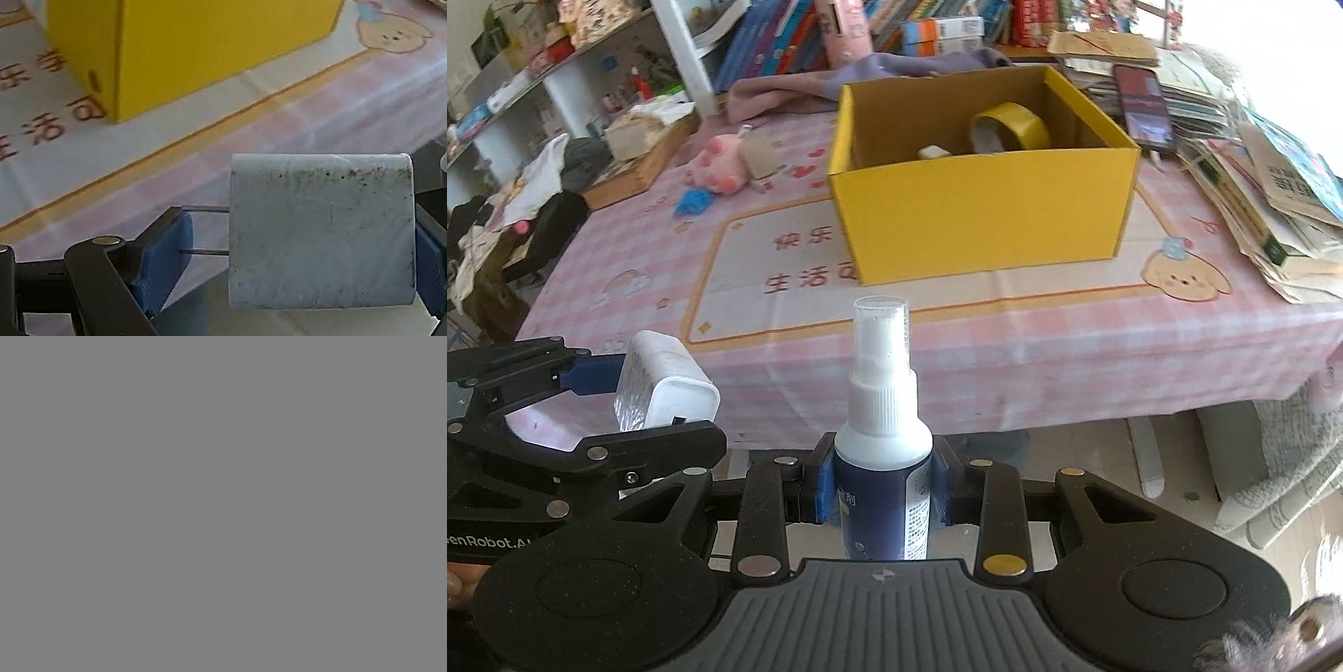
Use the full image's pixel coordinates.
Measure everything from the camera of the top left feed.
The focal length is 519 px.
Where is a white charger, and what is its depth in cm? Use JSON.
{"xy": [322, 230], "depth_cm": 12.4}
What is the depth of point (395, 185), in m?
0.127
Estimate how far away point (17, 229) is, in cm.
26.5
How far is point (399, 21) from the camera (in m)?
0.569
